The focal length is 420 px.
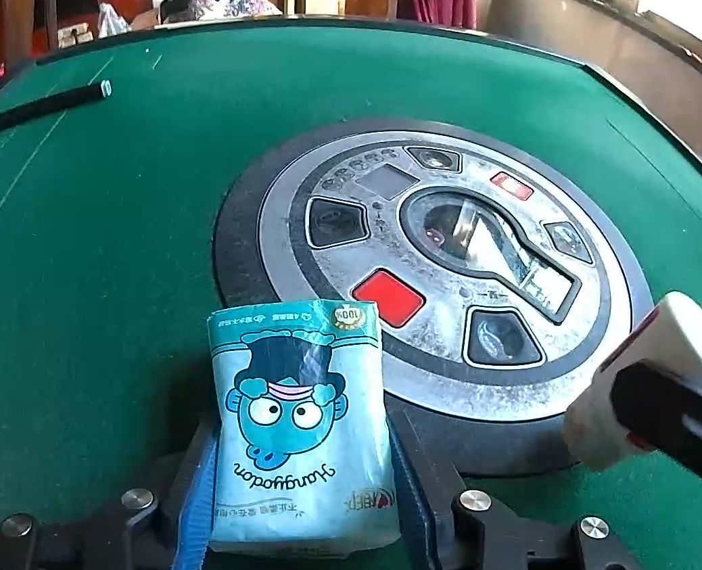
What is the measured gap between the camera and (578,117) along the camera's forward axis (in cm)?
34.7

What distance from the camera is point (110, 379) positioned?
0.126 metres

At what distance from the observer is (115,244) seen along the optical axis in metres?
0.169

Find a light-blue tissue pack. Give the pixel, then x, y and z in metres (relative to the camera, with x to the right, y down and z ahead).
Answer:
[302,423], at (-0.012, 0.035, 0.100)

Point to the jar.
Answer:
[678, 338]

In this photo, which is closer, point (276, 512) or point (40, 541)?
point (40, 541)

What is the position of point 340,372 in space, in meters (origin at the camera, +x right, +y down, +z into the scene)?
(-0.003, 0.024, 0.112)

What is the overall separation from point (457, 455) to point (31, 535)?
120 mm

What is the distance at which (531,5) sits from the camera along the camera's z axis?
1.407m

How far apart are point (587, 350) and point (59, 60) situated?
1.985 feet

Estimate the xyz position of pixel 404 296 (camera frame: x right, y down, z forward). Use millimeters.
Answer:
(21, 4, 164)

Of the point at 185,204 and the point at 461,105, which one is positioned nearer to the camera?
the point at 185,204

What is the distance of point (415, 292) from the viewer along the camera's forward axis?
0.166 metres

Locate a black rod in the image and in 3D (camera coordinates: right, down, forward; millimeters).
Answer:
[38, 109], at (-260, -162, 262)

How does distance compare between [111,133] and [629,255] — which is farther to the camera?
[111,133]

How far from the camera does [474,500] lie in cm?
7.6

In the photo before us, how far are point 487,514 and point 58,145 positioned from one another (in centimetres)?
31.7

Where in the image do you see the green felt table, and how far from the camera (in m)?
(92, 261), 0.162 m

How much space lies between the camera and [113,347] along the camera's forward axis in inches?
5.30

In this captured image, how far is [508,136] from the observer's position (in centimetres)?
28.0

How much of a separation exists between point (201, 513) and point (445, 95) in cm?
33.7
